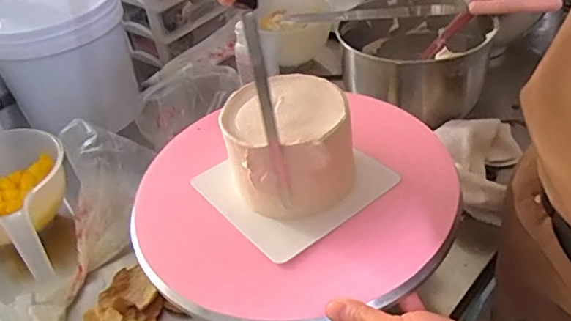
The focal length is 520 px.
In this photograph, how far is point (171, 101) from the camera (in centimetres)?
67.5

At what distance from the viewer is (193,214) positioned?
457 millimetres

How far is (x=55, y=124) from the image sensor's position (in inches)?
31.59

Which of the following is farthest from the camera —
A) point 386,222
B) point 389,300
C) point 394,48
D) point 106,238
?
point 394,48

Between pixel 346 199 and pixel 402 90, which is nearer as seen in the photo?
pixel 346 199

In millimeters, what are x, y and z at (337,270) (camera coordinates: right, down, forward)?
(40, 84, 392)

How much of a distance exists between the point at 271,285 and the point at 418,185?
0.157 metres

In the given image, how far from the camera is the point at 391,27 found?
76.3 cm

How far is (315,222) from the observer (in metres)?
0.430

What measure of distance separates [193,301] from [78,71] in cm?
47.5

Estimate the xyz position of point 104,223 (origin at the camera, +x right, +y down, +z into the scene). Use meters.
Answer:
(-0.216, 0.075, 0.614)

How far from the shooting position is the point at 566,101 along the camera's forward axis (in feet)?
1.020

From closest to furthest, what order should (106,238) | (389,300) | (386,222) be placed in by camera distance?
(389,300), (386,222), (106,238)

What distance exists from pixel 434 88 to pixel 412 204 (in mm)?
241

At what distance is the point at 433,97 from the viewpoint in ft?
2.080

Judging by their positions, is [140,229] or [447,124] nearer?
[140,229]

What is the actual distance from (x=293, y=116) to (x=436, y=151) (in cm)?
14.4

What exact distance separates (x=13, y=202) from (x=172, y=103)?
225 millimetres

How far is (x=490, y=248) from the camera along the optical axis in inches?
22.03

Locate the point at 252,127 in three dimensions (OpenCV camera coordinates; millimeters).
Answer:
(-26, -26, 419)

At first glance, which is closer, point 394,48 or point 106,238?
point 106,238

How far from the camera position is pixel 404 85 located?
0.637m

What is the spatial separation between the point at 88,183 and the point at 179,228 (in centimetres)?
23.3
